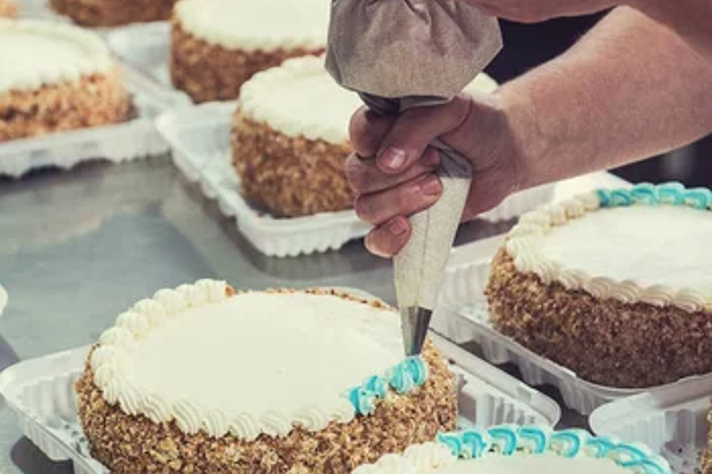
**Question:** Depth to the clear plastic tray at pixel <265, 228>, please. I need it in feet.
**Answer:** 6.5 ft

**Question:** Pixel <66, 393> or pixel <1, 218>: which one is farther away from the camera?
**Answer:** Pixel <1, 218>

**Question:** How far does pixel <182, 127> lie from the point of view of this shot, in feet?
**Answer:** 7.1 ft

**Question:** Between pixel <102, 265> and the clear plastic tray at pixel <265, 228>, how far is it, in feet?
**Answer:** 0.4 ft

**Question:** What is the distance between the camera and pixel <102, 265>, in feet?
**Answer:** 6.5 ft

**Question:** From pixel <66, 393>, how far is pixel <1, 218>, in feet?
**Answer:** 1.3 ft

